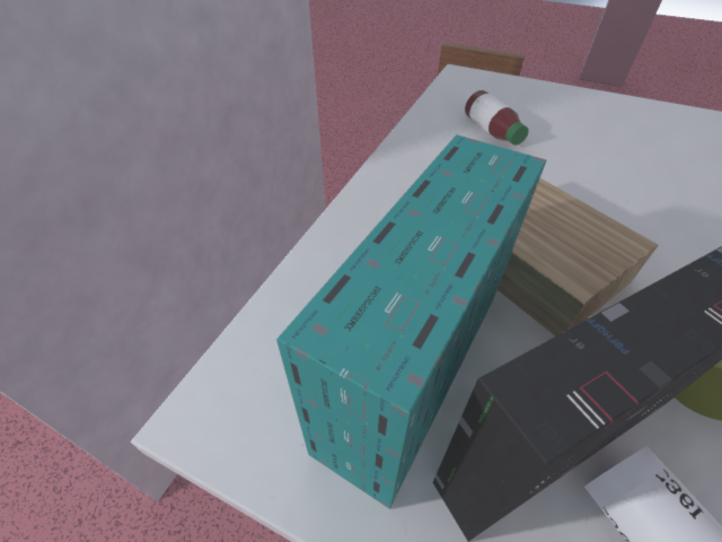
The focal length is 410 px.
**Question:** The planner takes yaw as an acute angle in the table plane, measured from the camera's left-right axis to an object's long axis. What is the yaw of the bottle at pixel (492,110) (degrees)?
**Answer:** 67°.

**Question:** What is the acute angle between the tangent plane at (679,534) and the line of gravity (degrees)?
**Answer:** 64°.

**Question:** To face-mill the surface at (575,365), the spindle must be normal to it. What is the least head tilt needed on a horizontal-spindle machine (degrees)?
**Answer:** 90°.

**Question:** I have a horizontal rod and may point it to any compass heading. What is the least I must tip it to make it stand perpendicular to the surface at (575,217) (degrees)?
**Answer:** 90°.

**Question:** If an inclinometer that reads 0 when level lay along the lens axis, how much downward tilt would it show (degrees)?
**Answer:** 47°.

